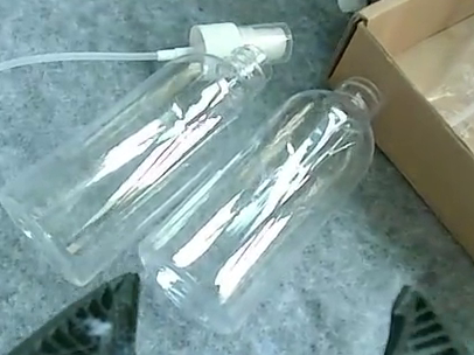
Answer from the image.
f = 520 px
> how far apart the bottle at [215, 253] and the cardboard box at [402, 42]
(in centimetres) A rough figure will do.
13 centimetres
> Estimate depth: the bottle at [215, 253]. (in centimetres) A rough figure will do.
20 centimetres
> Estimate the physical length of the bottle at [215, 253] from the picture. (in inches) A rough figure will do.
5 inches
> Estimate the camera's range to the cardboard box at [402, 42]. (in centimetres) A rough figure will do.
24 centimetres
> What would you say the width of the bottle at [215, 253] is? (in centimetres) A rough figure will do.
4 centimetres
